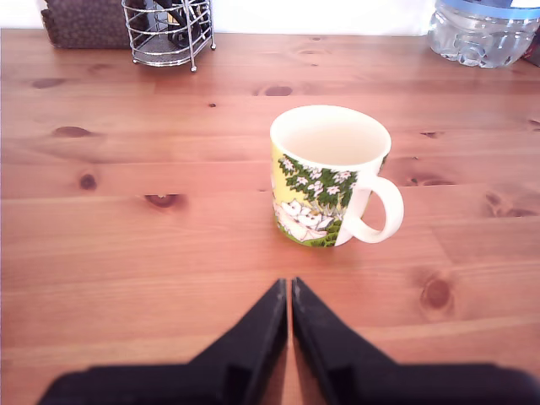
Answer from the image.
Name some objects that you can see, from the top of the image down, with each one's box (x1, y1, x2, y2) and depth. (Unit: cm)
1. silver wire basket: [122, 0, 216, 72], 52.5 cm
2. clear plastic container: [428, 0, 540, 68], 55.1 cm
3. white floral mug: [271, 105, 404, 246], 31.2 cm

